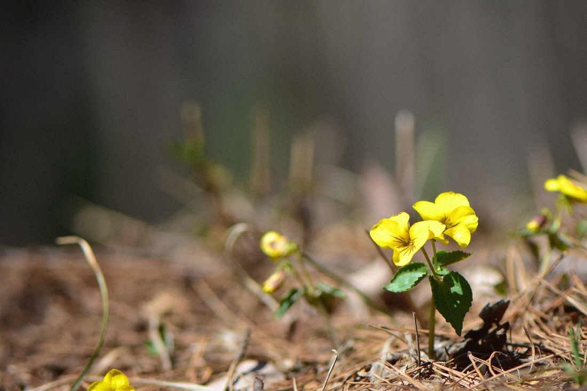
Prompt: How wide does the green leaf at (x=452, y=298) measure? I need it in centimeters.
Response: 1.0 cm

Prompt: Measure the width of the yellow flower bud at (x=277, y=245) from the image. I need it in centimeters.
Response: 0.9 cm

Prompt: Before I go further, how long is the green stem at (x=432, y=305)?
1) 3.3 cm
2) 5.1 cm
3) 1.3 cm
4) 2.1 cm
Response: 1) 3.3 cm

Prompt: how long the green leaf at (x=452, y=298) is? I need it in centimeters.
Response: 1.6 cm

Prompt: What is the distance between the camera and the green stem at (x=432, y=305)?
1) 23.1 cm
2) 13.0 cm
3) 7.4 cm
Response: 2) 13.0 cm

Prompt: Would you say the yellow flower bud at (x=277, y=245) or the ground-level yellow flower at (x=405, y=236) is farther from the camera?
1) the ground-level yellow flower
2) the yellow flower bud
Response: 2) the yellow flower bud

